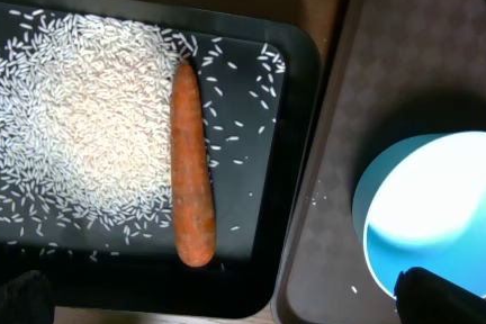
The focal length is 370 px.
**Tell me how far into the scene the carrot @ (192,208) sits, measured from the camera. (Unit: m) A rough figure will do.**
0.23m

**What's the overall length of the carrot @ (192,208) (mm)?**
129mm

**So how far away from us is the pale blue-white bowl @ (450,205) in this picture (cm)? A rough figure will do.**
27cm

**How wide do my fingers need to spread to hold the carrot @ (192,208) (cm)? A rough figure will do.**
2cm

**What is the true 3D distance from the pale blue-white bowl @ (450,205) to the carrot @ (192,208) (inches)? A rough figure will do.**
7in

